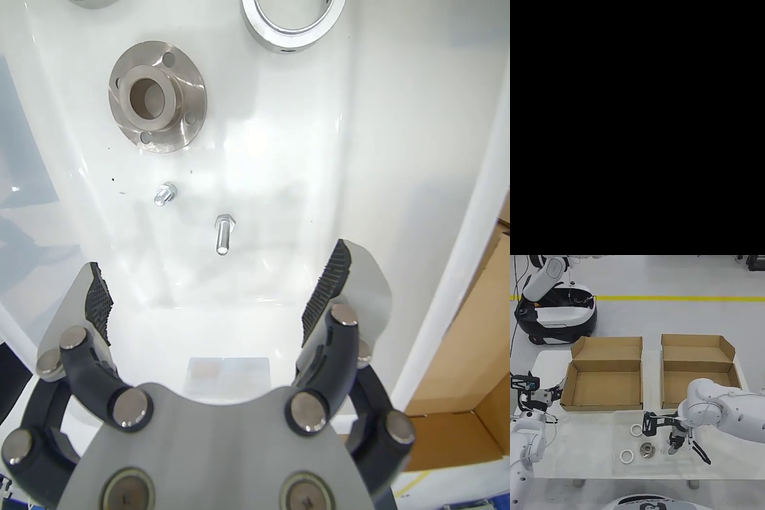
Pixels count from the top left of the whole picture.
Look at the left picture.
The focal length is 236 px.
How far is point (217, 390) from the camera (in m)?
0.158
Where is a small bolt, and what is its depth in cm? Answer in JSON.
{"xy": [222, 236], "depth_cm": 16.7}
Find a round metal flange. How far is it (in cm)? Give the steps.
Position in the image: (185, 96)
Endpoints: (108, 96), (207, 96)
Apparent size = 207 - 108 = 99 px
Physical size ≈ 5.7 cm
Distance from the camera = focal length * physical size / apparent size = 236 * 5.7 / 99 = 13.6 cm
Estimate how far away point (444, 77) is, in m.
0.117
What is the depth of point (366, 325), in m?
0.083
